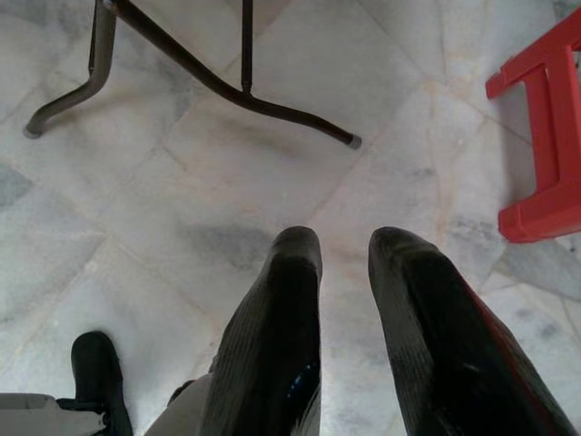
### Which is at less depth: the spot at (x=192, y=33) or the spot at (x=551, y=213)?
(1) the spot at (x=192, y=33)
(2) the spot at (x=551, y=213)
(2) the spot at (x=551, y=213)

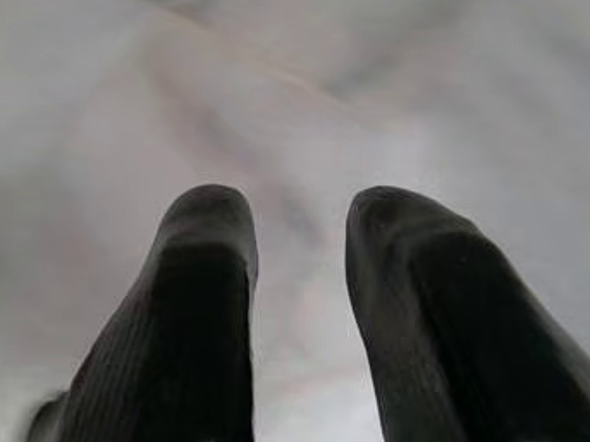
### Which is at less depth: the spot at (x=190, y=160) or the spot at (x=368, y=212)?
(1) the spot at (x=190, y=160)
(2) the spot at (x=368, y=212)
(2) the spot at (x=368, y=212)

